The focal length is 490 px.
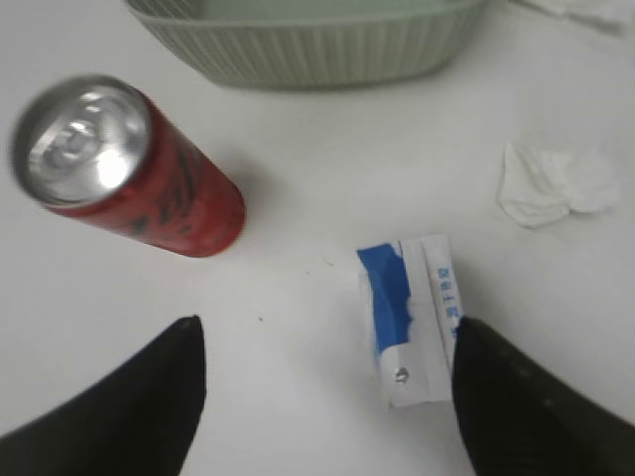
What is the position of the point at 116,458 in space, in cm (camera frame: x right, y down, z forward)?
(-3.1, 3.5, 7.4)

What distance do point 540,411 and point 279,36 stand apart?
206 millimetres

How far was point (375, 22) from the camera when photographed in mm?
225

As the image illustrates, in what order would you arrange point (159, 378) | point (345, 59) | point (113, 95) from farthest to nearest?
point (345, 59) → point (113, 95) → point (159, 378)

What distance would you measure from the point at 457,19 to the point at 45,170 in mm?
192

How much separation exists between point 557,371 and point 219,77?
0.836ft

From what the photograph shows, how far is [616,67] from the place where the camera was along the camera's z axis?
0.30m

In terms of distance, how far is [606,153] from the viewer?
0.29 m

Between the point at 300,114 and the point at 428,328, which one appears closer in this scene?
the point at 428,328

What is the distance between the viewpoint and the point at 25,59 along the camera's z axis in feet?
1.11

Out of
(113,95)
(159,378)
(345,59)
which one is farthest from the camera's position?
(345,59)

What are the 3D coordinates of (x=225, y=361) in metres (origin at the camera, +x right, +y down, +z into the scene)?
(-0.055, 0.080, 0.283)

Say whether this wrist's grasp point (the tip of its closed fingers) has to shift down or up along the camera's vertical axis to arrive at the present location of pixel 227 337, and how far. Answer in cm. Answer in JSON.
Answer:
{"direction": "down", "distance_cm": 3.4}

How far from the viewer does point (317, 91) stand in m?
0.31

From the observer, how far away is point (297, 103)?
312mm

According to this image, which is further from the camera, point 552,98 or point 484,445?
point 552,98

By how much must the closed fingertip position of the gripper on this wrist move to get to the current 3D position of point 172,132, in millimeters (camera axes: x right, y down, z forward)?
(-62, -70, 77)

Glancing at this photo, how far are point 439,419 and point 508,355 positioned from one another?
0.624 ft

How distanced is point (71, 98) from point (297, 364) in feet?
0.59

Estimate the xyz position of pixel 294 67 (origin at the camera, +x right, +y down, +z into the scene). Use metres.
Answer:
(-0.015, -0.087, 0.272)

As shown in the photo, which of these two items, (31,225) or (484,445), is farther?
(31,225)

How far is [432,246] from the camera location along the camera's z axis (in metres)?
0.20

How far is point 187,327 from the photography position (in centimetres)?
10.9

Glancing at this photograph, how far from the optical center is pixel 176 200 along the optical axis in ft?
0.69

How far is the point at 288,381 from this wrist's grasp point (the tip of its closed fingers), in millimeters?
169

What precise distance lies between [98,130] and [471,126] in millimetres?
214

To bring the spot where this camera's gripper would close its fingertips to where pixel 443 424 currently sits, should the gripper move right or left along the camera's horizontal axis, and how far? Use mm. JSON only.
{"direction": "right", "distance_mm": 64}
